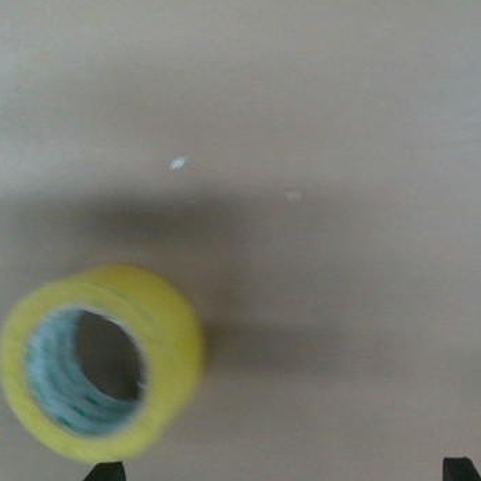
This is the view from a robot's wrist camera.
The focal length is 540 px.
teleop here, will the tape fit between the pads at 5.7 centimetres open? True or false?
False
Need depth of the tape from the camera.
Maybe 30.9 centimetres.
